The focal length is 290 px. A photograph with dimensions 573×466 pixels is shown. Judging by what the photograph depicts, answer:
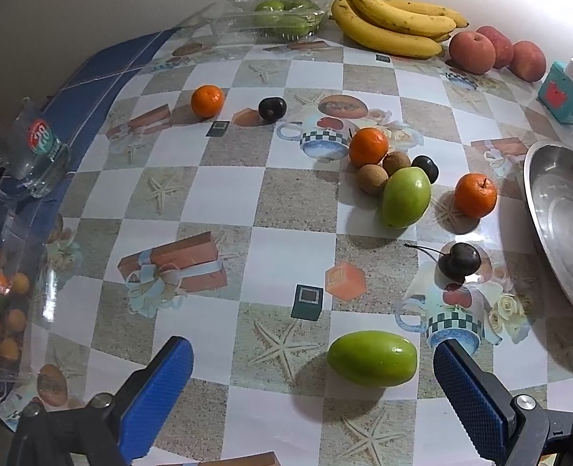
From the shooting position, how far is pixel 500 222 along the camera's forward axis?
216mm

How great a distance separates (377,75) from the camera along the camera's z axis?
0.309 m

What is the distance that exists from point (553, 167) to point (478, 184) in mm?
166

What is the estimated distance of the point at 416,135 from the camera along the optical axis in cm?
26.5

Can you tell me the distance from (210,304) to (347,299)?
0.100 m

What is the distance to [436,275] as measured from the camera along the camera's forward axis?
200 millimetres

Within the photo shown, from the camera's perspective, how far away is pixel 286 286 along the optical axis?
20.6 centimetres

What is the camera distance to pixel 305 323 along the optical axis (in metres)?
0.193

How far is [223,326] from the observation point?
197mm

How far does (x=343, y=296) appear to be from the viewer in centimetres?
19.9

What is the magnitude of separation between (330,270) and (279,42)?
34.8 cm

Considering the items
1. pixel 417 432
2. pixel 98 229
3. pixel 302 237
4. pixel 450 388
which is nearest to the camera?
pixel 450 388

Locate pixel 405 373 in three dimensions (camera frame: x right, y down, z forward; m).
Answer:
(0.070, 0.083, 0.148)

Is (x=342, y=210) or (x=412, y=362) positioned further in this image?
(x=342, y=210)

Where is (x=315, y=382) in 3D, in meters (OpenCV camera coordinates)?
(0.018, 0.099, 0.175)

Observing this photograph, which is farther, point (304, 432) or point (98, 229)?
point (98, 229)

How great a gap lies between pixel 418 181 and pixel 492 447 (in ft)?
0.606

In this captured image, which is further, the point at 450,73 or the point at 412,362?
the point at 450,73

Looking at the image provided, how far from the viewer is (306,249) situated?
21.8 cm

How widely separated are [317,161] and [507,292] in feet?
0.669

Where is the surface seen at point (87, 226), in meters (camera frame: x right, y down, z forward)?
(-0.207, -0.010, 0.249)

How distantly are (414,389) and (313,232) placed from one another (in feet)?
0.459

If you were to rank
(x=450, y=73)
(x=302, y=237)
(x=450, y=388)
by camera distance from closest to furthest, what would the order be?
(x=450, y=388)
(x=302, y=237)
(x=450, y=73)
